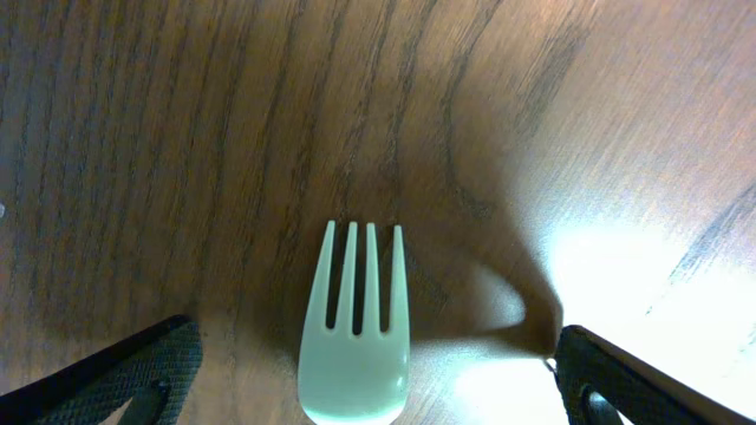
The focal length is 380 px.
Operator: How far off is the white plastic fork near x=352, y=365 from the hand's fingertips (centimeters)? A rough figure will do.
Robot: 1
